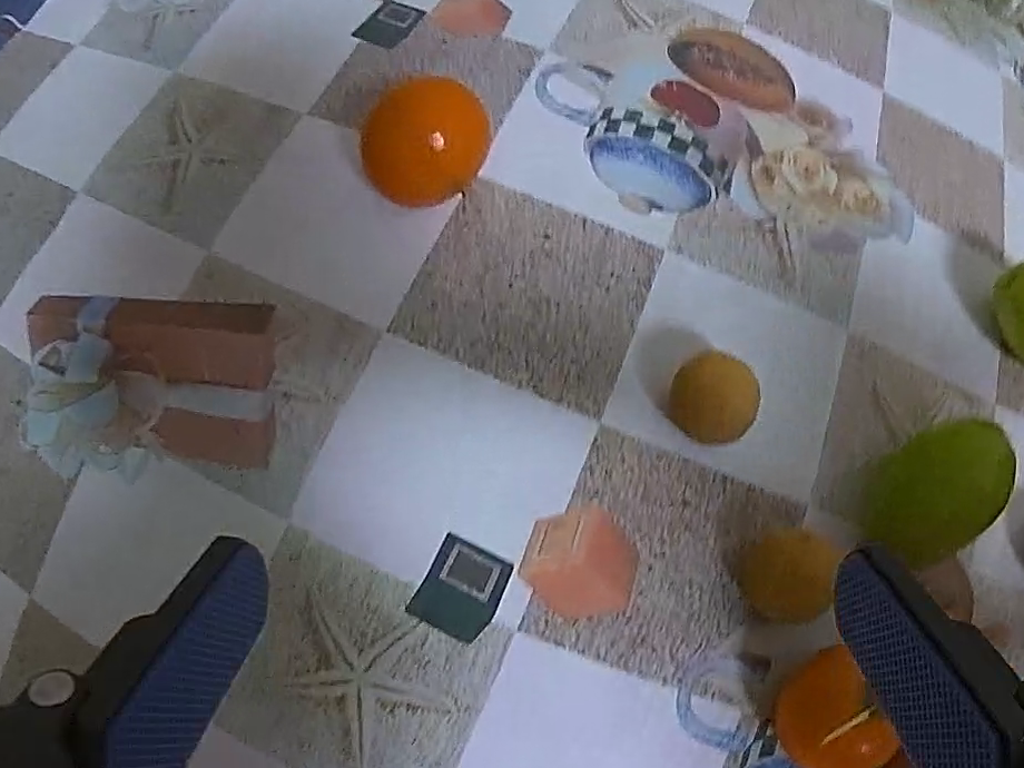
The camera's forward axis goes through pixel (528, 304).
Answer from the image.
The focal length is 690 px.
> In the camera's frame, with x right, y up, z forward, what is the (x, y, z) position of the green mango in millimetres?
(105, -39, 158)
